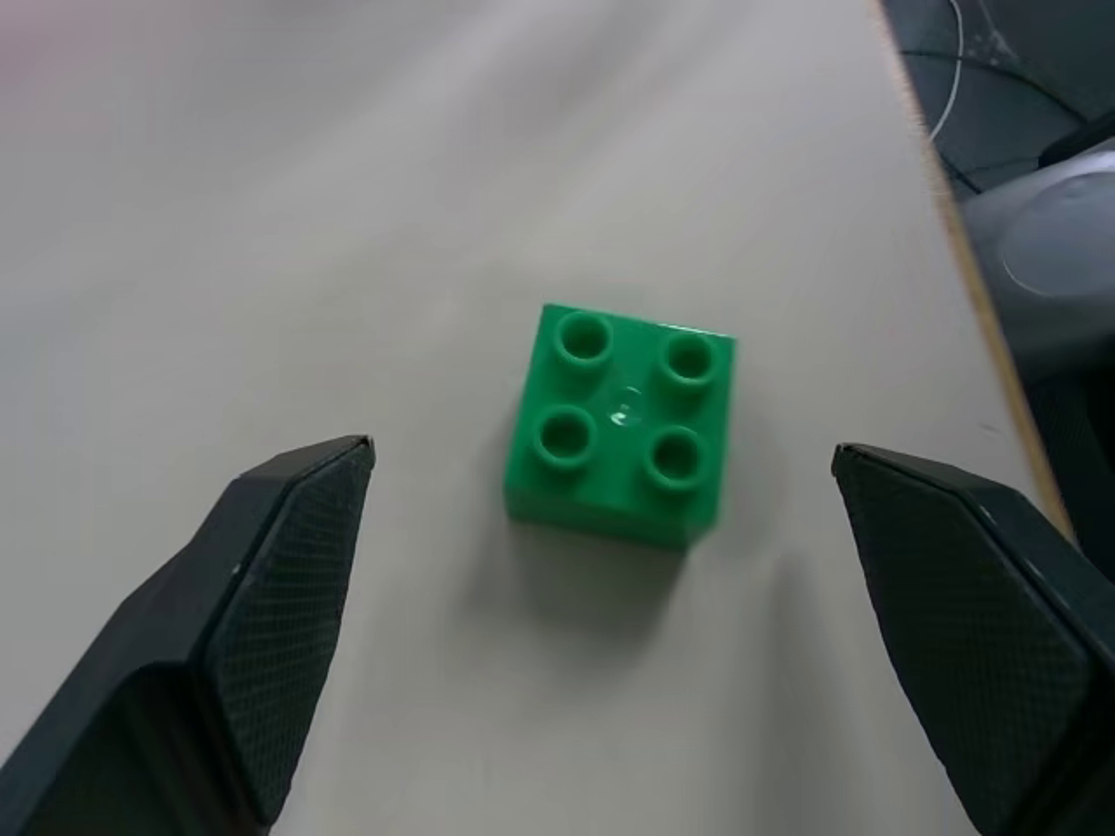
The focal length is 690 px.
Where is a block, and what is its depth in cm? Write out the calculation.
Position in the image: (621, 427)
Edges: (603, 533), (643, 321)
Size in the image = √((643 - 603)² + (533 - 321)²) = 216 px
Physical size ≈ 3.5 cm
Distance from the camera = focal length × physical size / size in the image = 690 × 3.5 / 216 = 11.2 cm
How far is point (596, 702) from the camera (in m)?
0.110
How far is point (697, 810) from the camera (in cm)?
10.4
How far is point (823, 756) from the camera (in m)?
0.105
